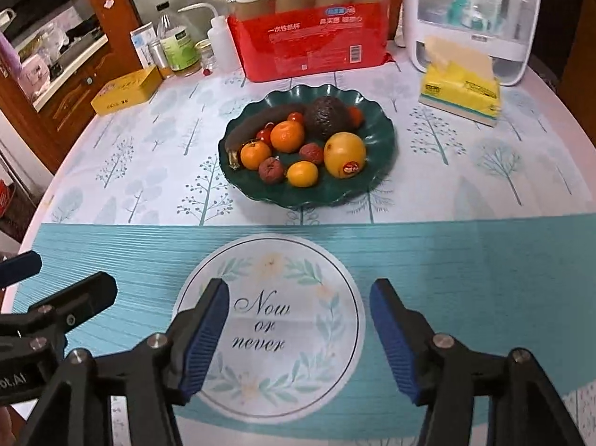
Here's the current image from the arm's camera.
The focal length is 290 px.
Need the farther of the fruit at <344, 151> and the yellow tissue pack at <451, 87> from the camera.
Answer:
The yellow tissue pack, by depth.
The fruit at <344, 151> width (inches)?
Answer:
Approximately 1.9 in.
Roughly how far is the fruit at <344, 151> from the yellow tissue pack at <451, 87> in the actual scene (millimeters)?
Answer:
The distance is about 224 mm.
